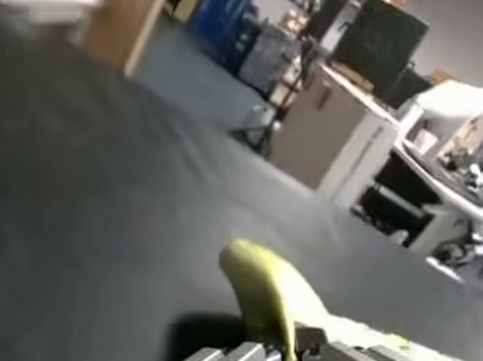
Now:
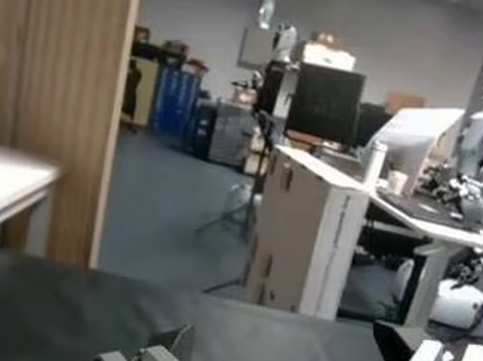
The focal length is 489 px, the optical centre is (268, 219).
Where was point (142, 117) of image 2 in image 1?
[185, 12]
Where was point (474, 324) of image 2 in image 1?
hidden
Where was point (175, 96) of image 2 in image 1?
[223, 2]
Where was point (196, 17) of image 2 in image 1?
out of view
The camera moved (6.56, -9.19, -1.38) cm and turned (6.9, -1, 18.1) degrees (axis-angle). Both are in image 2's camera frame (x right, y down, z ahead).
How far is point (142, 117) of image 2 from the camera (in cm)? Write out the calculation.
Same point in image 1: (185, 12)
Lens distortion: small
Corrected for the turn = (185, 12) rotated by (-6.9, 1, -18.1) degrees = (148, 111)
Parallax in x = 148 - 142 = 6 px, too small to triangulate
Depth by eye ≈ 628.8 cm
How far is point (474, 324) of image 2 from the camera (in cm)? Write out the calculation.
Same point in image 1: hidden, so can't triangulate
Depth by eye ≈ 290.1 cm
